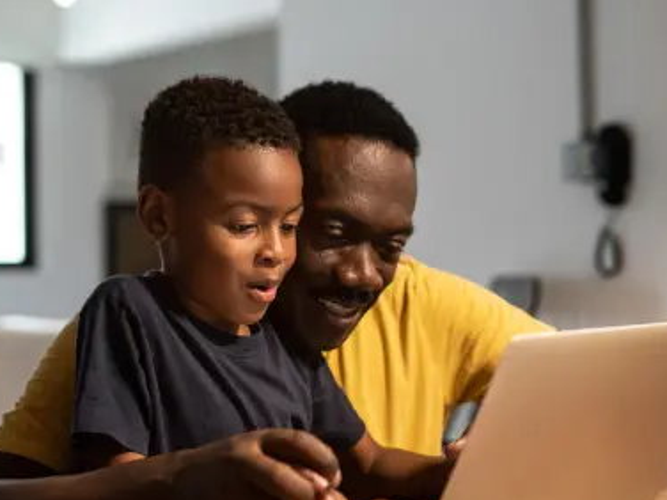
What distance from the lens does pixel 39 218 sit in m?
8.18

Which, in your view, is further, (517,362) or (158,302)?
(158,302)

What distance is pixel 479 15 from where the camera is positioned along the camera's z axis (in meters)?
3.61

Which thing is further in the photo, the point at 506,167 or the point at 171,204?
the point at 506,167

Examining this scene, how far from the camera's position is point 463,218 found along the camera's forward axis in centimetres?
371

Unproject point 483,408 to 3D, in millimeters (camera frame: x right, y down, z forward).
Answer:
(108, 115, 905)

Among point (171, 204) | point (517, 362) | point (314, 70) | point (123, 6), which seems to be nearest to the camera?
point (517, 362)

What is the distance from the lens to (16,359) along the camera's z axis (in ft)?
16.3

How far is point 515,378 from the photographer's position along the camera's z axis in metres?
0.91

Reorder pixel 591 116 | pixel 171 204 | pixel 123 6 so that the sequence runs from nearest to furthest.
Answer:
pixel 171 204 → pixel 591 116 → pixel 123 6

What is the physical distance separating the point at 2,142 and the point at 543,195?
5313mm

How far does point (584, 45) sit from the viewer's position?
333 cm

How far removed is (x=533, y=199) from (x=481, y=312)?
1888 mm

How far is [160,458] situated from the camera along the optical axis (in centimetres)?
93

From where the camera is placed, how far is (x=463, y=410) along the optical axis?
10.4 feet

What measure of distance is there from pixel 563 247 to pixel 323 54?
1174mm

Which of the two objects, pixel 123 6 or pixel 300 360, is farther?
pixel 123 6

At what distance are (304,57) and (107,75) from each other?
14.2 feet

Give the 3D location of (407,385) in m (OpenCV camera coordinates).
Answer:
(0.09, 0.17, 1.61)

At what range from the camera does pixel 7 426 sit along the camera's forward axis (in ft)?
3.77

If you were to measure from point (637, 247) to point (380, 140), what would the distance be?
2.12m

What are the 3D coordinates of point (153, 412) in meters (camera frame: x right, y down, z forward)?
(-0.15, 0.13, 1.05)

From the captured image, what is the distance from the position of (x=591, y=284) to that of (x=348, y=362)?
6.33 ft
